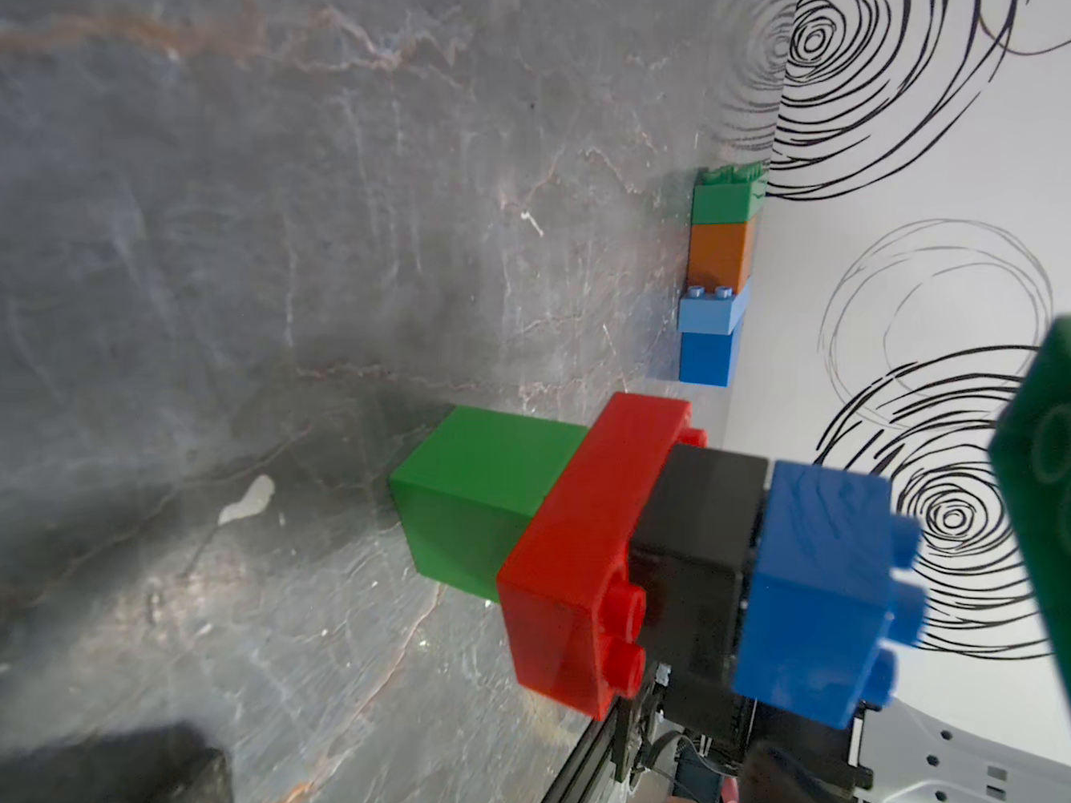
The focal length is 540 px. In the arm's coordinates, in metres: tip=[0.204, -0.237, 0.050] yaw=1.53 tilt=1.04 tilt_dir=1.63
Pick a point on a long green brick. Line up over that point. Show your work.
Long green brick: at (730, 189)
Where the gripper would land: (311, 675)
Gap right in the image ≈ 0.309 m
Gap up in the image ≈ 0.105 m
Image right, in the arm's axes = (cos(yaw), sin(yaw)) = (cos(1.53), sin(1.53)) = (0.041, 0.999)
Image up, in the arm's axes = (-sin(yaw), cos(yaw)) = (-0.999, 0.041)
Move = gap right × image right + gap up × image up = 0.309 × (0.041, 0.999) + 0.105 × (-0.999, 0.041) = (-0.092, 0.313) m
New position = tip + move = (0.204, -0.237) + (-0.092, 0.313) = (0.112, 0.076) m
Length of the move = √((-0.092)² + 0.313²) = 0.326 m
Lined up to begin with (within 0.02 m)? 0.326 ≥ 0.02, so no
